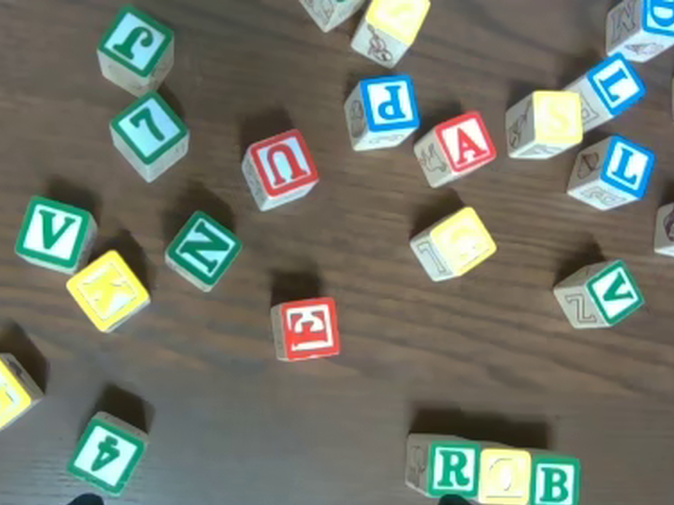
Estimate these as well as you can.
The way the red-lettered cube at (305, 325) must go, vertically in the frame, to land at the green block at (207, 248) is up.
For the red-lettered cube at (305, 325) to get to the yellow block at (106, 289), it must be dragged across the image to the left.
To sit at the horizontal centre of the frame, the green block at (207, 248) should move right.
